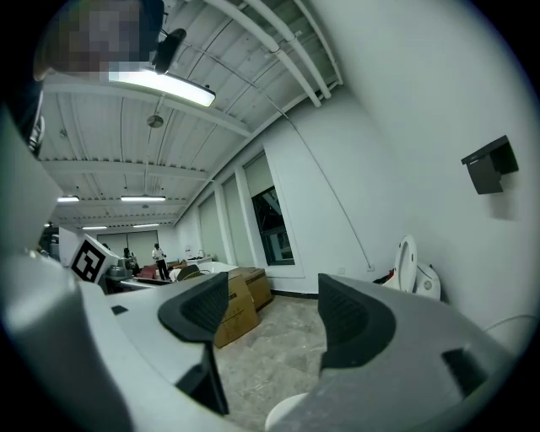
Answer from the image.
When point [207, 233] and point [283, 241] are compared by distance to the camera, the closer is point [283, 241].
Comparing point [193, 190] and point [162, 185], the smaller distance from the camera belongs to point [162, 185].
Measured from the camera, point [302, 158] is 1.6 m away.
Point [175, 227] sits 4.8 m from the camera.
